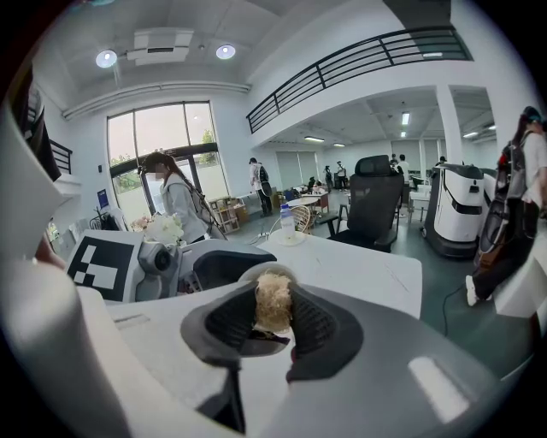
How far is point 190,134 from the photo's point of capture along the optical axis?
3410mm

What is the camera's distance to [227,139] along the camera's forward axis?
3972 millimetres

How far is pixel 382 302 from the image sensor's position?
0.252m

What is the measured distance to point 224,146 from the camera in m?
3.971

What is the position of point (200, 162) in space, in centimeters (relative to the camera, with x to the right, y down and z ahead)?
(-253.1, -192.4, 385.7)

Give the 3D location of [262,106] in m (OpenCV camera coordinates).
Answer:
(-0.386, -3.762, 3.488)

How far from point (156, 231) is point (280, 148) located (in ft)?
19.109

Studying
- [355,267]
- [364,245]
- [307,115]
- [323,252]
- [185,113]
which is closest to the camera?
[355,267]

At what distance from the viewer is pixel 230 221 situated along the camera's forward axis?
10.379 feet

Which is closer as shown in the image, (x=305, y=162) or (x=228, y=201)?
(x=228, y=201)

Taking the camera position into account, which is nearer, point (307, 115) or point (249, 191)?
point (307, 115)

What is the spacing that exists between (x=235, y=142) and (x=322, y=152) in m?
4.259

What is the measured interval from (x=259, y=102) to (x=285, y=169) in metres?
2.903

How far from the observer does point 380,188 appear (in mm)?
876

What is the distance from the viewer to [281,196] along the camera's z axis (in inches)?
211.29

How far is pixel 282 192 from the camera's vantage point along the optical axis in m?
5.488

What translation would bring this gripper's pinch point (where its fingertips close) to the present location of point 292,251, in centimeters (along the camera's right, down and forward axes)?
(9.2, 10.0, 47.8)

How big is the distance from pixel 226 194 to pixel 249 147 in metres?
2.006

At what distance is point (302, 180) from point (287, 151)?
4.924 feet

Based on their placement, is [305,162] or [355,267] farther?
[305,162]

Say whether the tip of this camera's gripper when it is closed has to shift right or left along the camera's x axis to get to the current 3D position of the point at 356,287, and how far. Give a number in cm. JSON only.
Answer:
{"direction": "right", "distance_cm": 26.0}

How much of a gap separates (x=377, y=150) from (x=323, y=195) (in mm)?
4525

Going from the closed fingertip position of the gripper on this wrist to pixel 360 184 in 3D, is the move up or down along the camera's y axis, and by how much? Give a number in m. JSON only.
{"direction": "up", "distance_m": 0.380}

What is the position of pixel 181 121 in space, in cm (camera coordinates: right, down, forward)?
(-306.3, -321.3, 309.7)

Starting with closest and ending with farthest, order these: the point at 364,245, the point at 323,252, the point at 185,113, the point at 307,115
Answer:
the point at 323,252, the point at 364,245, the point at 307,115, the point at 185,113

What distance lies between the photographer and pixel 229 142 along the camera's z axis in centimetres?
403.1

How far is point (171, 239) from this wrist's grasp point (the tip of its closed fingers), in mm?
349
